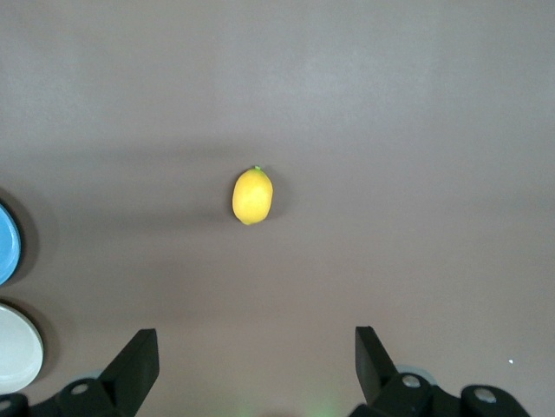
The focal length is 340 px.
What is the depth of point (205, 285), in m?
0.602
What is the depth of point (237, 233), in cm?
57.7
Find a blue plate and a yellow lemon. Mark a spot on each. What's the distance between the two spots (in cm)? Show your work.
Blue plate: at (10, 242), depth ≈ 55.4 cm
Yellow lemon: at (253, 191), depth ≈ 50.0 cm
Offset in the image plane ≈ 41.8 cm
Depth offset = 55.4 − 50.0 = 5.4 cm
Distance = √(offset in the image plane² + depth offset²) = √(41.8² + 5.4²) = 42.1 cm
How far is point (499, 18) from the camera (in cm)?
49.5
